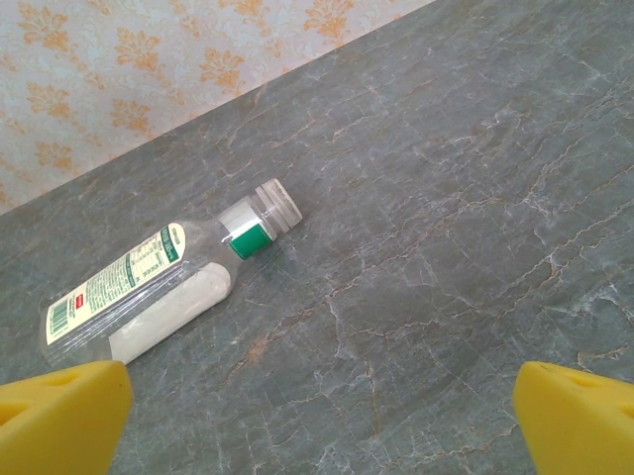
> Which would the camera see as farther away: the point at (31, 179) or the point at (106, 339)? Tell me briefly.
The point at (31, 179), by depth.
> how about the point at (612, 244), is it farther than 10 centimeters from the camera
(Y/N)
Y
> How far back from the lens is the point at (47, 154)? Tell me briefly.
Somewhere near 54.4 centimeters.
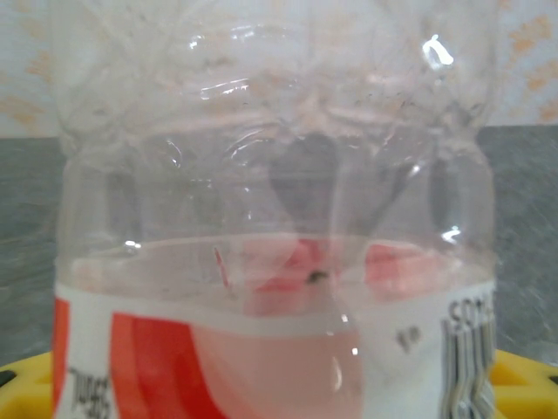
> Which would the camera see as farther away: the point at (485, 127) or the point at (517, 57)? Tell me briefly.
The point at (485, 127), by depth.
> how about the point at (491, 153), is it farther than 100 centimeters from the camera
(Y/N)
N
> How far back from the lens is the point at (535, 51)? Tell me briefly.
Somewhere near 49.2 centimeters.
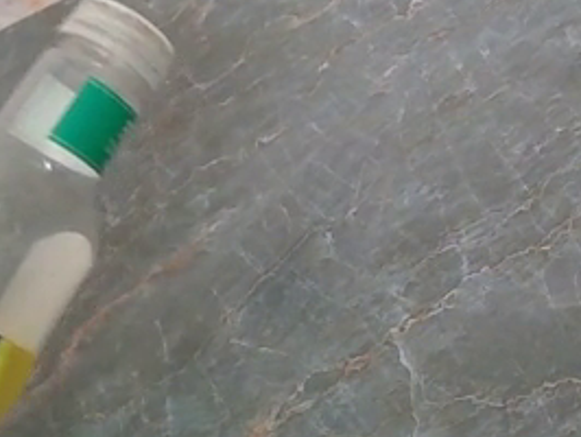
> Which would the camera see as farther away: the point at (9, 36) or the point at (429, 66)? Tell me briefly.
The point at (9, 36), by depth.
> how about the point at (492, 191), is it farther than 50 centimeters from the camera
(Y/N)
N
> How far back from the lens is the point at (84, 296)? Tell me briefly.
Somewhere near 39.8 centimeters.
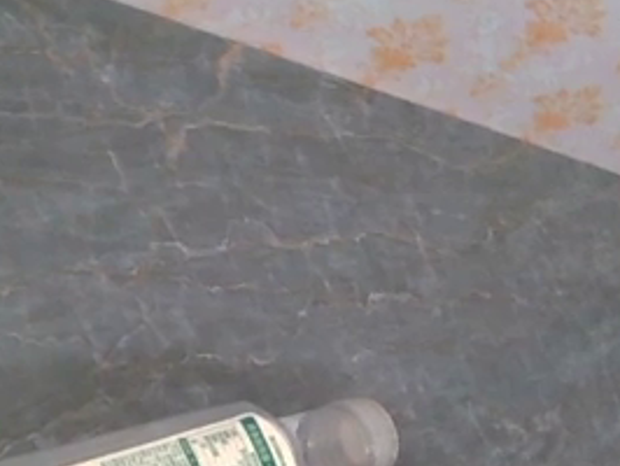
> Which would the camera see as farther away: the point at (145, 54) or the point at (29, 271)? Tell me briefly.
The point at (145, 54), by depth.
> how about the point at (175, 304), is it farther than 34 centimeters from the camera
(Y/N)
Y
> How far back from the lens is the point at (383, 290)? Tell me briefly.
Somewhere near 52.7 centimeters.
